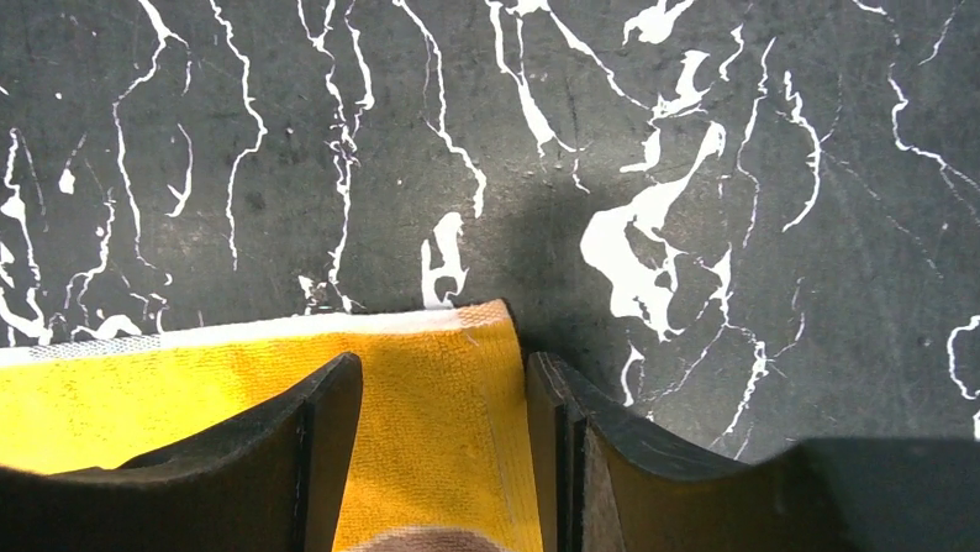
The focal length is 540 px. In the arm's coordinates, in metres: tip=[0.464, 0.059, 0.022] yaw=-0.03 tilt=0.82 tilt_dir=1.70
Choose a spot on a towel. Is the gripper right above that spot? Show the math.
Towel: pixel (66, 406)
Spot straight below the gripper: (445, 360)
Gap right in the image ≈ -0.126 m
Gap up in the image ≈ -0.020 m
Image right, in the arm's axes = (cos(yaw), sin(yaw)) = (cos(-0.03), sin(-0.03)) = (1.000, -0.030)
Image up, in the arm's axes = (-sin(yaw), cos(yaw)) = (0.030, 1.000)
Move = gap right × image right + gap up × image up = -0.126 × (1.000, -0.030) + (-0.020) × (0.030, 1.000) = (-0.127, -0.016) m
New position = tip + move = (0.464, 0.059) + (-0.127, -0.016) = (0.337, 0.043) m
Length of the move = √((-0.127)² + (-0.016)²) = 0.128 m
Lined up (within 0.02 m)? 0.128 ≥ 0.02, so no
